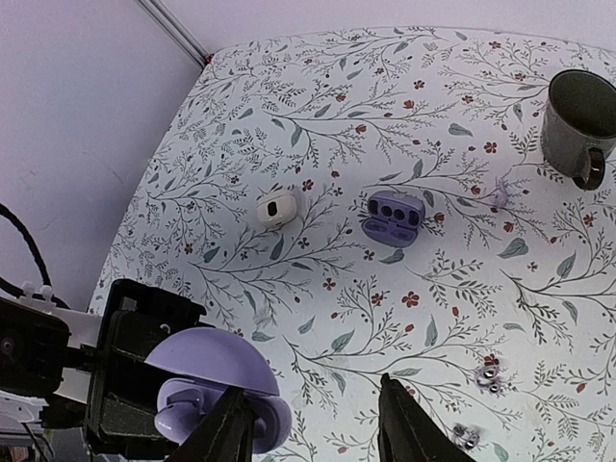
> Please estimate the fingertips' distance from the dark mug. Answer in centimeters.
Approximately 30.3 centimeters.
